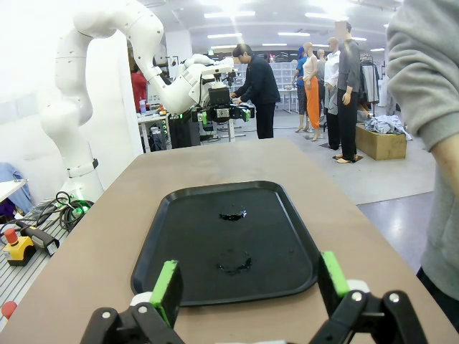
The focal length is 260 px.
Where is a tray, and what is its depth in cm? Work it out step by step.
Position in the image: (238, 238)
Endpoints: (140, 253), (309, 234)
Span in the image = sqrt((309 - 140)^2 + (253 - 234)^2) = 170 px
Actual span: about 26.4 cm
Depth = focal length * actual span / span in the image = 260 * 26.4 / 170 = 40.4 cm
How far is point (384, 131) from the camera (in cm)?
322.2
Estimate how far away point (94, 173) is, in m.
0.811
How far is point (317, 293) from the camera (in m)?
0.288
